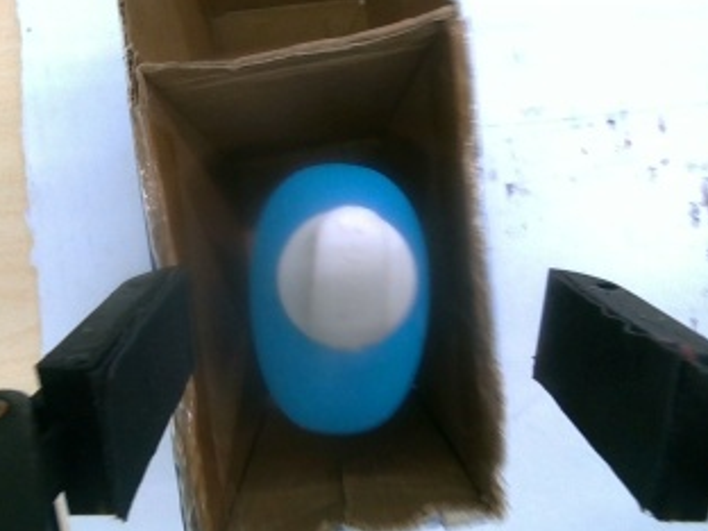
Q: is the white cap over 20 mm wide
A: Yes
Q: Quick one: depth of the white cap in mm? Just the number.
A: 112
